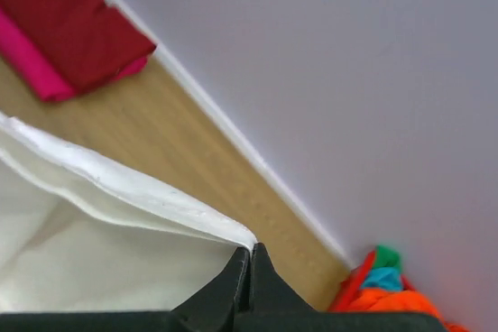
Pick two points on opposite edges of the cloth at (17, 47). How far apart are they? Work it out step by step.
True size ~ 4.7 cm
Edges: (5, 58), (27, 38)
Size in the image = sqrt((27 - 5)**2 + (58 - 38)**2) = 30 px
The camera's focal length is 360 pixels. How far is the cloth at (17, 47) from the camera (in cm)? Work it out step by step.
Distance from the camera = focal length * true size / size in the image = 360 * 4.7 / 30 = 56.4 cm
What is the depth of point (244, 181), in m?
0.69
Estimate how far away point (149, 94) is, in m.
0.67
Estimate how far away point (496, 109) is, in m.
0.45
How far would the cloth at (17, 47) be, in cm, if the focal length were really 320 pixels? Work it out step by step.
Distance from the camera = focal length * true size / size in the image = 320 * 4.7 / 30 = 50.1 cm
